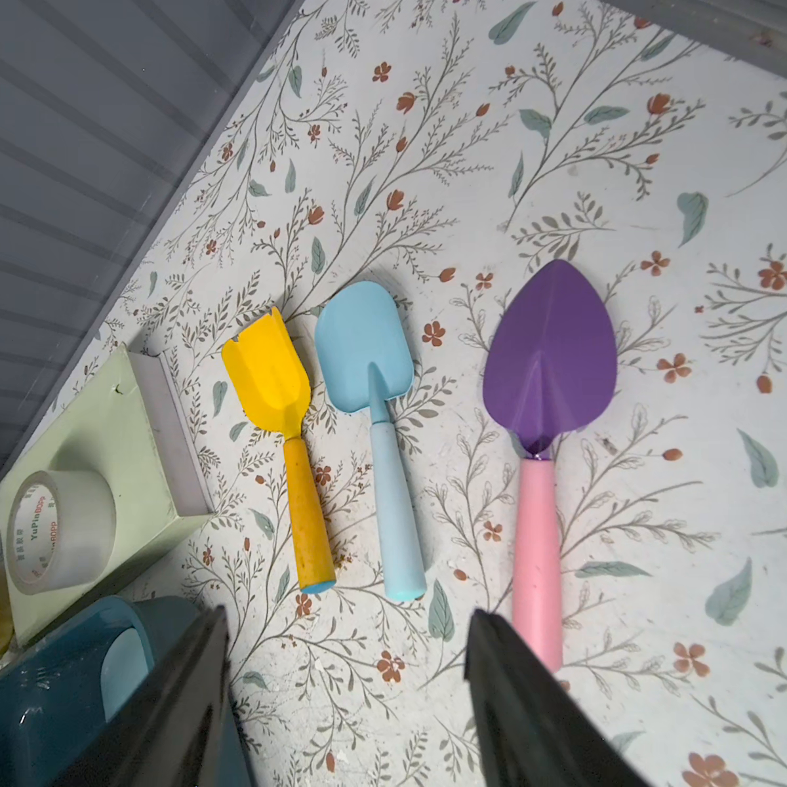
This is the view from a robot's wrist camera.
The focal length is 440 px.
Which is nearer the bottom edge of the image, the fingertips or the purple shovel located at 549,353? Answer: the fingertips
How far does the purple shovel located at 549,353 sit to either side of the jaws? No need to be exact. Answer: right 0.11 meters
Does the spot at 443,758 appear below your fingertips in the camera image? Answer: yes
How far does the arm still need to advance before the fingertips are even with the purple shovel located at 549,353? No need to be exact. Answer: roughly 0.16 meters
